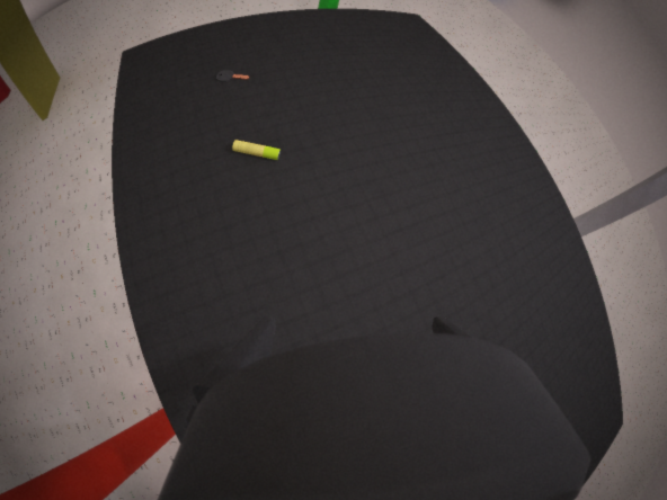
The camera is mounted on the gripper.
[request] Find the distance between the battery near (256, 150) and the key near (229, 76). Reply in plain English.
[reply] About 13 centimeters, straight-line.
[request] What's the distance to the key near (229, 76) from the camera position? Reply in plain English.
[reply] It's 26 centimeters away.
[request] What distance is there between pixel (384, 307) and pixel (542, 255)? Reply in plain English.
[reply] It's about 22 centimeters.
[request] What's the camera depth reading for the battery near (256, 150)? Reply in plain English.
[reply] About 23 centimeters.
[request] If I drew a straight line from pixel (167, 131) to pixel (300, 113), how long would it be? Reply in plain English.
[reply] 14 centimeters
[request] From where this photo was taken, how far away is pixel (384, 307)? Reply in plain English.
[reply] 22 centimeters or so.
